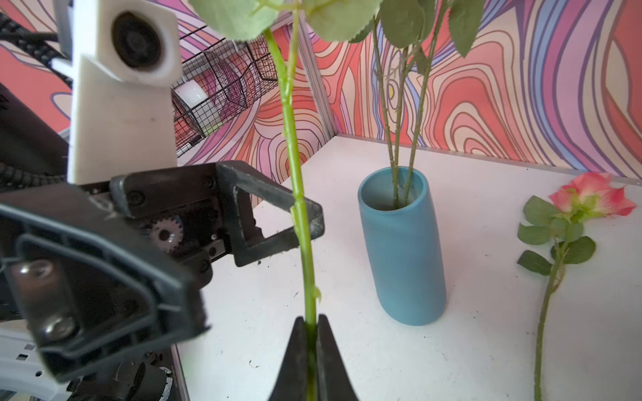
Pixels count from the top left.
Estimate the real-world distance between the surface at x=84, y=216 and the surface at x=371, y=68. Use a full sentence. The distance from the surface at x=84, y=216 to the surface at x=371, y=68 is 27.1 inches.
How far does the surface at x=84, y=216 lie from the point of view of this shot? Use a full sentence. The z-distance from the camera to the surface at x=84, y=216 is 2.9 inches.
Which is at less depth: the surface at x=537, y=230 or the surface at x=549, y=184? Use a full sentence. Weighing the surface at x=537, y=230 against the surface at x=549, y=184 for camera distance, the nearer is the surface at x=537, y=230.
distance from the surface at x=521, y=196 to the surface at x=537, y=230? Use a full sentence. The distance from the surface at x=521, y=196 to the surface at x=537, y=230 is 3.6 inches.
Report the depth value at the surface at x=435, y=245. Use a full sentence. Seen from the camera, the surface at x=435, y=245 lies at a depth of 9.7 inches.
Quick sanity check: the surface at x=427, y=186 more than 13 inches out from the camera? No.
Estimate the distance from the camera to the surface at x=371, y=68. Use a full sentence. The camera depth at the surface at x=371, y=68 is 24.2 inches.
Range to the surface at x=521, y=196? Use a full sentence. Measured from the camera, the surface at x=521, y=196 is 15.9 inches away.
